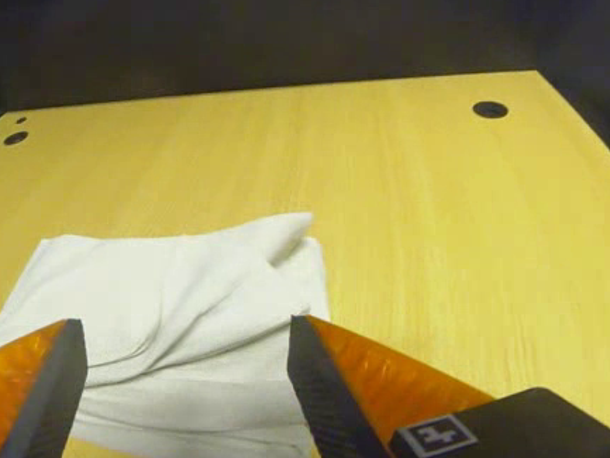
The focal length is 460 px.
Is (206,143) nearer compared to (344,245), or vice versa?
(344,245)

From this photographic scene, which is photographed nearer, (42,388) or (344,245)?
(42,388)

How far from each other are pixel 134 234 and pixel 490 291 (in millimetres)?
378

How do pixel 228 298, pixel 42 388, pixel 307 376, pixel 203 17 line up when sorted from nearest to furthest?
pixel 42 388
pixel 307 376
pixel 228 298
pixel 203 17

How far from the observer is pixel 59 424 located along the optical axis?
3.88 inches

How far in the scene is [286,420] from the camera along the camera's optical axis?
276mm

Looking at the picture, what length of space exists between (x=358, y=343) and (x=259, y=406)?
17.9 centimetres

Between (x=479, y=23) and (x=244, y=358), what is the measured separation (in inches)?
25.65

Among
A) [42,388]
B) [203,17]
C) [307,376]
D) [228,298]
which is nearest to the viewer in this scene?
[42,388]

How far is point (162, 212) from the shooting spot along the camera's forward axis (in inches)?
20.19

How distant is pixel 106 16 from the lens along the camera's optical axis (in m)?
0.587

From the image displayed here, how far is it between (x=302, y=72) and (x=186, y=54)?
0.200m

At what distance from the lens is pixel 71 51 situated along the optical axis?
0.645 metres

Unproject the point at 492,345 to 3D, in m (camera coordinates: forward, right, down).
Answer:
(0.325, 0.152, 0.110)

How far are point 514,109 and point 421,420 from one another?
621mm

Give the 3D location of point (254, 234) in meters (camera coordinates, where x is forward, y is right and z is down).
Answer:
(0.324, -0.036, 0.005)

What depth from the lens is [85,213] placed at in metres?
0.522

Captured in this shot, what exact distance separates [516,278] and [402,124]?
321mm

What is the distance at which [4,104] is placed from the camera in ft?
2.477

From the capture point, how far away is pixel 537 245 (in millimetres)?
397

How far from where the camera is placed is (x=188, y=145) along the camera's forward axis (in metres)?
0.635

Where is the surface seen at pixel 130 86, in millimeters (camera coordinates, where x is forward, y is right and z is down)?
(726, -313, -290)

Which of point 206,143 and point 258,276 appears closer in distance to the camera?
point 258,276
